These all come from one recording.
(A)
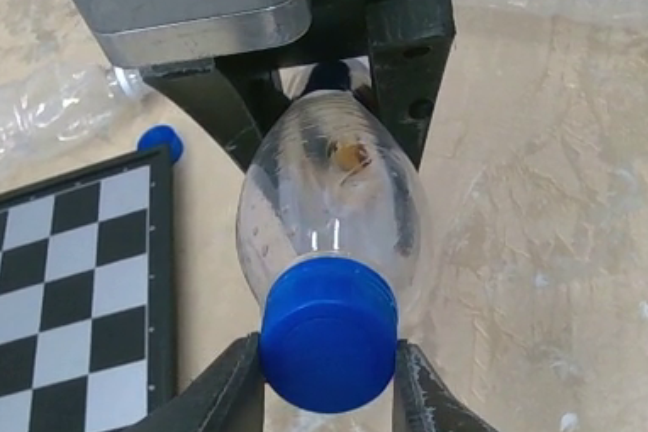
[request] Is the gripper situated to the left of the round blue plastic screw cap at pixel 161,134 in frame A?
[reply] no
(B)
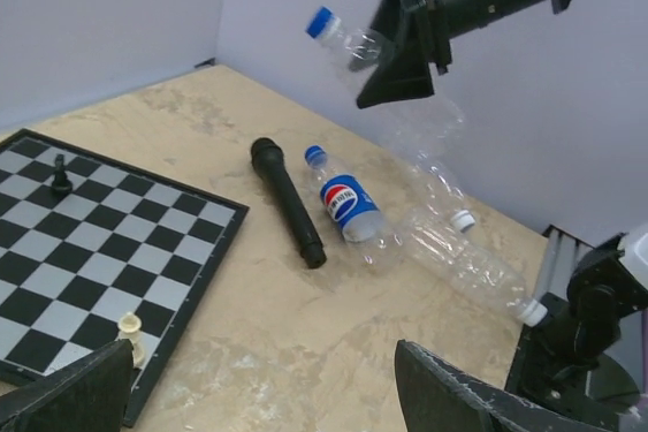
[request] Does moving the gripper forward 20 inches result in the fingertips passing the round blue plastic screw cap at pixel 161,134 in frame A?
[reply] yes
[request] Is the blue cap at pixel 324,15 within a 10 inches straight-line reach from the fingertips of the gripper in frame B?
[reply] no
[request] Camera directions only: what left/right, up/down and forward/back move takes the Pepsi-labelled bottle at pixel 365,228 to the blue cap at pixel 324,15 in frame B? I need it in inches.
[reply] left 2.5 inches, up 7.8 inches, back 5.2 inches
